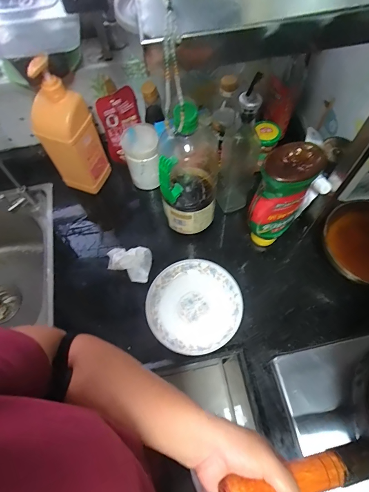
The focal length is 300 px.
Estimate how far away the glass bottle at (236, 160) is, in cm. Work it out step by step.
Endpoints: (246, 91), (230, 213)
Real size ≈ 22.5 cm
Apparent size = √((246 − 230)² + (213 − 91)²) = 123 px
Distance = focal length × real size / apparent size = 300 × 22.5 / 123 = 54.9 cm
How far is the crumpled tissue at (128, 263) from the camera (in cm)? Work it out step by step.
Endpoints: (108, 265), (151, 265)
Real size ≈ 8.9 cm
Apparent size = 151 − 108 = 43 px
Distance = focal length × real size / apparent size = 300 × 8.9 / 43 = 62.1 cm
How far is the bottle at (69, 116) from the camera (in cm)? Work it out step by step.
Endpoints: (29, 64), (100, 189)
Real size ≈ 28.7 cm
Apparent size = √((100 − 29)² + (189 − 64)²) = 144 px
Distance = focal length × real size / apparent size = 300 × 28.7 / 144 = 59.8 cm
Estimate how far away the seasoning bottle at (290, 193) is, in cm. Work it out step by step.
Endpoints: (310, 142), (253, 242)
Real size ≈ 20.4 cm
Apparent size = √((310 − 253)² + (242 − 142)²) = 115 px
Distance = focal length × real size / apparent size = 300 × 20.4 / 115 = 53.2 cm
